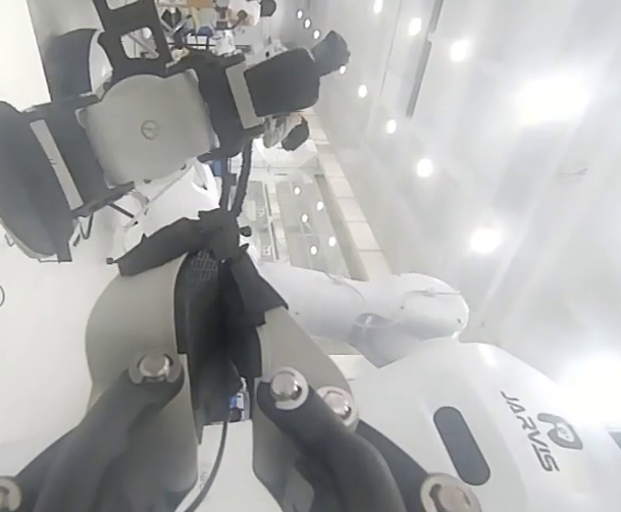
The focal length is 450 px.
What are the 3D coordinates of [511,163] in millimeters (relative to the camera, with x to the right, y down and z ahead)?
(1999, -945, 5239)

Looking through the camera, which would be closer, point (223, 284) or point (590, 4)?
point (223, 284)

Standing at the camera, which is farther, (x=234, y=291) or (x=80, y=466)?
(x=234, y=291)

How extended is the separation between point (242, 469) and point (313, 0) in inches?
300.71

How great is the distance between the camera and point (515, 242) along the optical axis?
525.2 centimetres

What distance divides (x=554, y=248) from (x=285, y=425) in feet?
17.415

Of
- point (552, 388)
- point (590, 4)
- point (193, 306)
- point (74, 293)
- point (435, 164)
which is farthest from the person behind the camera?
point (435, 164)

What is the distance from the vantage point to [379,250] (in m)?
6.417

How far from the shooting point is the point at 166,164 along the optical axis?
0.211 m

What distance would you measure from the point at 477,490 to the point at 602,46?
16.488 feet

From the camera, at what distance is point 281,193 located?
21.963 ft

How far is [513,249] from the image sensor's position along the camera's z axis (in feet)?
17.320

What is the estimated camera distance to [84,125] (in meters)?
0.191

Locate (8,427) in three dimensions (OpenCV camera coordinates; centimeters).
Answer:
(-132.1, 75.1, 175.0)

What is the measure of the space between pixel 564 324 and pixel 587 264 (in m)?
0.636

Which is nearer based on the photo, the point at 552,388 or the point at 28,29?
the point at 552,388

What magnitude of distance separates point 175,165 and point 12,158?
0.239ft

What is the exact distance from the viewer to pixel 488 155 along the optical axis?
18.010ft

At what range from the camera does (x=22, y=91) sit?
574 mm

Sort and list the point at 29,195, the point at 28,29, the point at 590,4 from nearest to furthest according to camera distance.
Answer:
the point at 29,195, the point at 28,29, the point at 590,4

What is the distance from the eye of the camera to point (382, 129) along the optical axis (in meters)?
6.863

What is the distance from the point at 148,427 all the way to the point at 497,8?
621.0 cm

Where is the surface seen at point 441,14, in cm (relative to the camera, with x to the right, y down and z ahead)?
(150.1, -295.6, 609.2)
